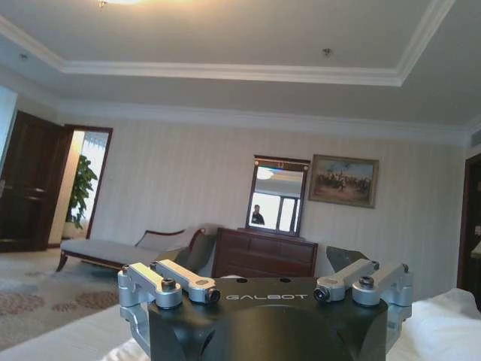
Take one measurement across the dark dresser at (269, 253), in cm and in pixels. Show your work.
Actual size ~ 113.2 cm
Endpoints: (215, 252), (315, 254)
Apparent size = sqrt((315 - 215)**2 + (254 - 252)**2) = 100 px
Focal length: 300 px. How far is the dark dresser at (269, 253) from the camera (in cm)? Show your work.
Distance = focal length * actual size / apparent size = 300 * 113.2 / 100 = 339.6 cm
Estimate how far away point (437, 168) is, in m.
3.47
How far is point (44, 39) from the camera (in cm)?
318.5
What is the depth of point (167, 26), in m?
2.63
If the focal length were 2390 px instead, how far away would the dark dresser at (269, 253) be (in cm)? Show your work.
Distance = focal length * actual size / apparent size = 2390 * 113.2 / 100 = 2705.5 cm
